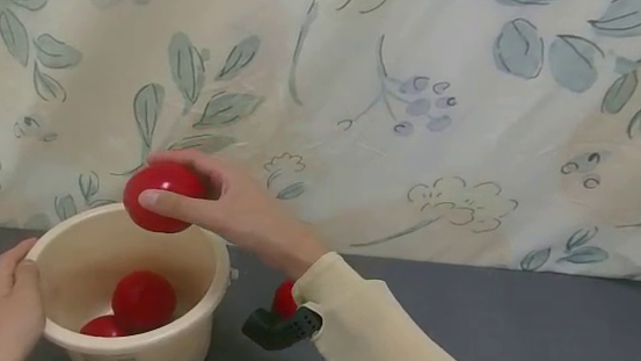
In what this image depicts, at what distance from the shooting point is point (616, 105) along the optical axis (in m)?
0.578

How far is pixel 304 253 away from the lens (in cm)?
41.5

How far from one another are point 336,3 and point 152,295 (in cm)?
36.5

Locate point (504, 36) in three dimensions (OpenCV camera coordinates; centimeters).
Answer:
(16.7, -14.6, 53.1)

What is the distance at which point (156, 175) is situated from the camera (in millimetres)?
442

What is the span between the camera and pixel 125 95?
55.5cm

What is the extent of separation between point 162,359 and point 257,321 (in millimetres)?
144

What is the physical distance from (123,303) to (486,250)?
468mm

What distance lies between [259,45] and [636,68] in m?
0.352

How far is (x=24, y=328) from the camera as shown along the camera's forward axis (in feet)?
1.354

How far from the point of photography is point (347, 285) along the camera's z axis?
0.412m

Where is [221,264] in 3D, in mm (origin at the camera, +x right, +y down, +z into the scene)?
(-94, 89, 509)

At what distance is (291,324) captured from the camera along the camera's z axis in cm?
40.7

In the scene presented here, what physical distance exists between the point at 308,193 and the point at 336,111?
0.134 m

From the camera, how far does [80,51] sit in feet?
1.625

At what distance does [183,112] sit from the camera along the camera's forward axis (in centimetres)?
56.6

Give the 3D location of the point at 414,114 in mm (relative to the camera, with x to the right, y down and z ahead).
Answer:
(97, -76, 588)
